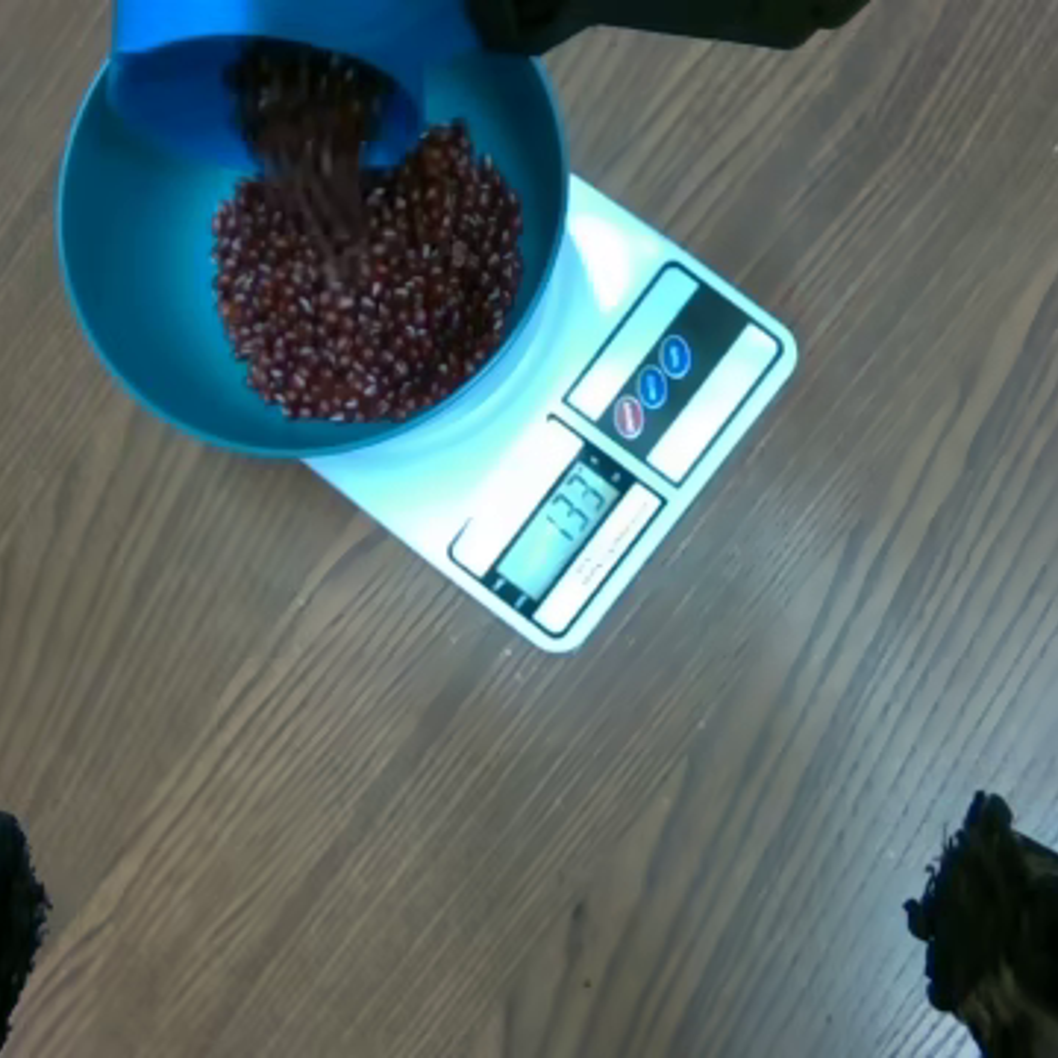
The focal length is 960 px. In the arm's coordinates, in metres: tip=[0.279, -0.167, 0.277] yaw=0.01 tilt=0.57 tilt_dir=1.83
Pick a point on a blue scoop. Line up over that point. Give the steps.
Blue scoop: at (151, 92)
Where the gripper would land: (611, 684)
Offset right in the picture ≈ -0.119 m
Offset up in the picture ≈ 0.168 m
Picture right, in the arm's axes = (cos(yaw), sin(yaw)) = (cos(0.01), sin(0.01)) = (1.000, 0.010)
Picture up, in the arm's axes = (-sin(yaw), cos(yaw)) = (-0.010, 1.000)
Move = offset right × picture right + offset up × picture up = -0.119 × (1.000, 0.010) + 0.168 × (-0.010, 1.000) = (-0.121, 0.167) m
Goal = tip + move = (0.279, -0.167) + (-0.121, 0.167) = (0.158, 0.000) m
Length of the move = √((-0.121)² + 0.167²) = 0.206 m
Lined up to begin with (within 0.02 m)? 0.206 ≥ 0.02, so no
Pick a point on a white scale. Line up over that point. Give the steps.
White scale: at (536, 489)
Where the gripper would land: (611, 684)
Offset right in the picture ≈ -0.028 m
Offset up in the picture ≈ 0.074 m
Picture right, in the arm's axes = (cos(yaw), sin(yaw)) = (cos(0.01), sin(0.01)) = (1.000, 0.010)
Picture up, in the arm's axes = (-sin(yaw), cos(yaw)) = (-0.010, 1.000)
Move = offset right × picture right + offset up × picture up = -0.028 × (1.000, 0.010) + 0.074 × (-0.010, 1.000) = (-0.029, 0.074) m
Goal = tip + move = (0.279, -0.167) + (-0.029, 0.074) = (0.250, -0.093) m
Length of the move = √((-0.029)² + 0.074²) = 0.079 m
Lined up to begin with (within 0.02 m)? 0.079 ≥ 0.02, so no
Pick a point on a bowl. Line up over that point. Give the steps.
Bowl: at (136, 195)
Where the gripper would land: (611, 684)
Offset right in the picture ≈ -0.163 m
Offset up in the picture ≈ 0.173 m
Picture right, in the arm's axes = (cos(yaw), sin(yaw)) = (cos(0.01), sin(0.01)) = (1.000, 0.010)
Picture up, in the arm's axes = (-sin(yaw), cos(yaw)) = (-0.010, 1.000)
Move = offset right × picture right + offset up × picture up = -0.163 × (1.000, 0.010) + 0.173 × (-0.010, 1.000) = (-0.165, 0.171) m
Goal = tip + move = (0.279, -0.167) + (-0.165, 0.171) = (0.114, 0.004) m
Length of the move = √((-0.165)² + 0.171²) = 0.238 m
Lined up to begin with (within 0.02 m)? 0.238 ≥ 0.02, so no
